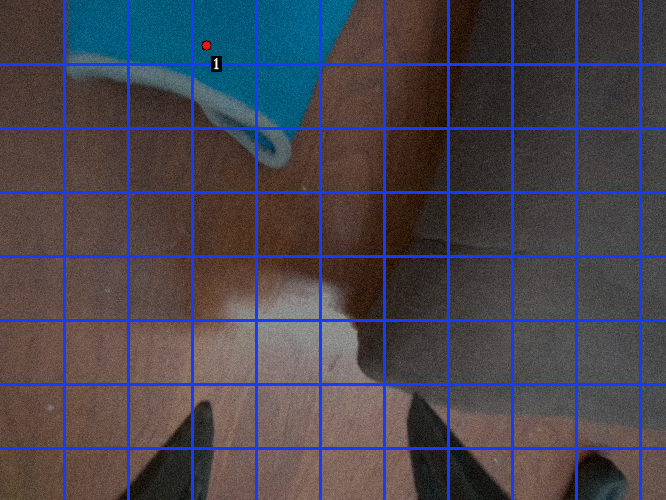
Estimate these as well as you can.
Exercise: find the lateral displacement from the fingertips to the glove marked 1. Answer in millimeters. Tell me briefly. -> Should be 30 mm to the left.
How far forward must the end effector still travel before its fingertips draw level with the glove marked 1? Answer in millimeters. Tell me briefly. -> 36 mm ahead.
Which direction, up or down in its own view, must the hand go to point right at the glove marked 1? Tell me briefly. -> I'd say up.
